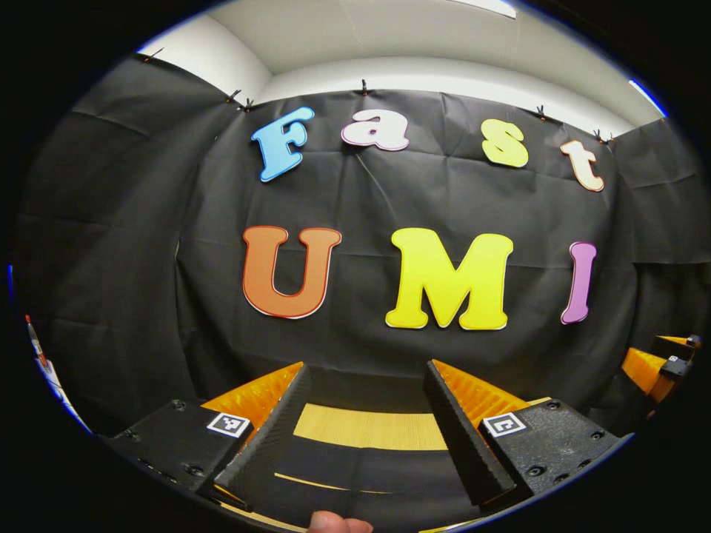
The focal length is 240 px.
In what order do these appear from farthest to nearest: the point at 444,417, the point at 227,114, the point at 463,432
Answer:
the point at 227,114
the point at 444,417
the point at 463,432

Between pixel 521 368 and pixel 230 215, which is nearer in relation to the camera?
pixel 521 368

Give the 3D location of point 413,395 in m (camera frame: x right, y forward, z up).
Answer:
(0.148, 0.528, -0.389)

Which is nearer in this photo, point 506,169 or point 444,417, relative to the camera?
point 444,417

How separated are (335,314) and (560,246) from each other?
679mm

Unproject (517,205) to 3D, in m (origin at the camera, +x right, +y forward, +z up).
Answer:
(0.446, 0.528, 0.197)

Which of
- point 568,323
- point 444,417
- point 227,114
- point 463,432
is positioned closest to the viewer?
point 463,432

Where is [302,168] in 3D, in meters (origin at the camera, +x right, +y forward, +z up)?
(-0.155, 0.613, 0.317)

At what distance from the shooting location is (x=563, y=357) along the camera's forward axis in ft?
1.459

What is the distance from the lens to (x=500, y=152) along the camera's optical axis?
55.6 cm

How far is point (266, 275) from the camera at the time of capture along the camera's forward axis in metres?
0.601

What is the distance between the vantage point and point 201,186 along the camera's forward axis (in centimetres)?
65.3

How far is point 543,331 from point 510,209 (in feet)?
1.312

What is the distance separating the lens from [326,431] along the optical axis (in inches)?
18.46

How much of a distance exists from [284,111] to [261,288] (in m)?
0.711

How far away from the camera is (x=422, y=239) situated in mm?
545

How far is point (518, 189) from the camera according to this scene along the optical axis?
0.534 m

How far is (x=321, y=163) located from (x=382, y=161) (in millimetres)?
173

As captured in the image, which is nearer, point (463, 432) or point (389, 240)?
point (463, 432)

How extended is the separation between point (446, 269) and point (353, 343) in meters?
0.305

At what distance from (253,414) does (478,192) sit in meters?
0.668

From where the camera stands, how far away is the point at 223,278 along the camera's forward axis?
625mm

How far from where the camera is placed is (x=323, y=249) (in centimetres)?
59.1
